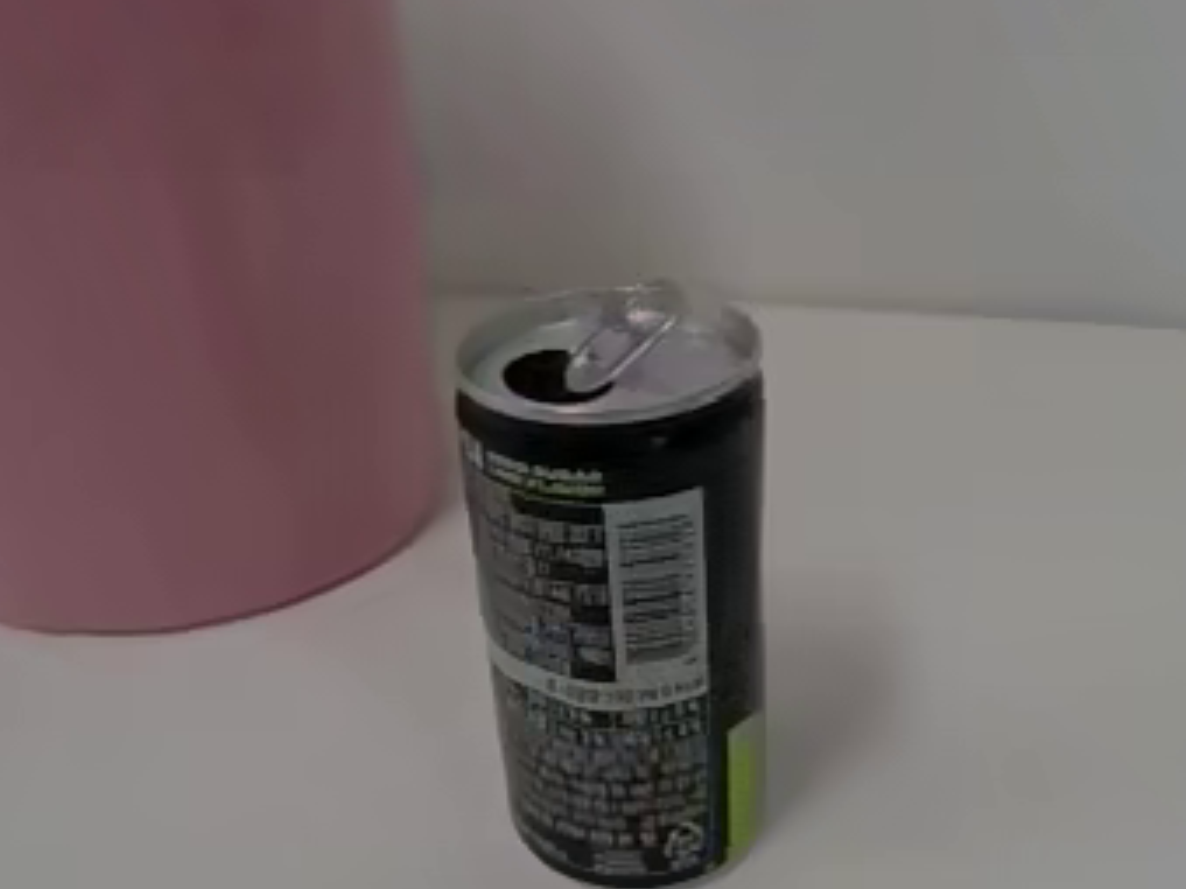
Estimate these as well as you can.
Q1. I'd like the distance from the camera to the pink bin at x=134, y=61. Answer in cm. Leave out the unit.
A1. 27.7

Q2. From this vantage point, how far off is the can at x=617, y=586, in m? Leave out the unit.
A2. 0.226

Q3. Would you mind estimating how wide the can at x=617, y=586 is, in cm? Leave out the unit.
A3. 4.9

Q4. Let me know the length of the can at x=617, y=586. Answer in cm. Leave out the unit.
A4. 11.1

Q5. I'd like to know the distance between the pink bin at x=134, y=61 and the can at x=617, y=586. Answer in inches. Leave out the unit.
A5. 6.2

